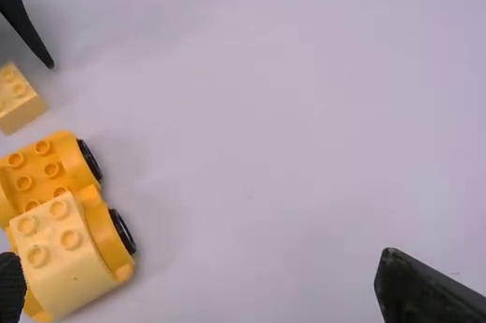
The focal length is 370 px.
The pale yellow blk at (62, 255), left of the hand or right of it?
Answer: Left
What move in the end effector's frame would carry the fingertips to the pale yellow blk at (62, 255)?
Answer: Left 6.2 centimeters, then down 4.9 centimeters, then forward 5.6 centimeters
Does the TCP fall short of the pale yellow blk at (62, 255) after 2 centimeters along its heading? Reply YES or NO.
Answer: YES
